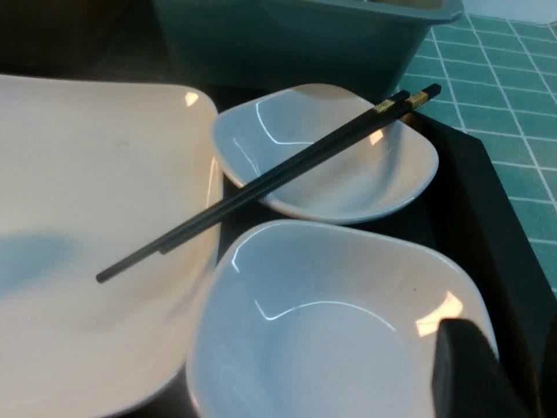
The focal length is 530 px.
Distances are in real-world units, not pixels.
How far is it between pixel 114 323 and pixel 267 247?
0.074 metres

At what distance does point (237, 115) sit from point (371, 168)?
0.091 metres

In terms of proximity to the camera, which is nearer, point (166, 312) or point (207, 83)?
point (166, 312)

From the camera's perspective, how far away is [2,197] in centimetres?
28.7

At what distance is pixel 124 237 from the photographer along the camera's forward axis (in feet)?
0.899

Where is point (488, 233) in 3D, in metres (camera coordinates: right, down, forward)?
(0.109, 0.013, 0.267)

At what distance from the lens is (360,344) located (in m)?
0.237

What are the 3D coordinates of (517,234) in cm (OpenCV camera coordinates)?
(12.7, 1.4, 27.0)

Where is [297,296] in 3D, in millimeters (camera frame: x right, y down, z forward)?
(9, 41, 247)

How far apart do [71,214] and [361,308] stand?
15.6 cm

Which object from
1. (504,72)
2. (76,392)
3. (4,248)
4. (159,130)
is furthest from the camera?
(504,72)

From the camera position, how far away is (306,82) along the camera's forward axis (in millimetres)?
395

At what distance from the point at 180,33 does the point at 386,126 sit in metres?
0.156

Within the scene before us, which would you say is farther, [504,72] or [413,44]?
[504,72]

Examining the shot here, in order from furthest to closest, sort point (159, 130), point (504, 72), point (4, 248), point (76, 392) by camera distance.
point (504, 72)
point (159, 130)
point (4, 248)
point (76, 392)

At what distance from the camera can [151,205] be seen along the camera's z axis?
29.3 centimetres

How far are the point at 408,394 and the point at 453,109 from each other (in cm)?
27.9

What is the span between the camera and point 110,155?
322 millimetres

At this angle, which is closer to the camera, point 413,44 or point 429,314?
point 429,314

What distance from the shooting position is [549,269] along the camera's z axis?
301 mm

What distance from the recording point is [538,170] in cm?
37.5

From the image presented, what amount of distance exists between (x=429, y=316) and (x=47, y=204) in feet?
0.664

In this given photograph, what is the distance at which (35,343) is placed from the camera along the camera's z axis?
0.224 m
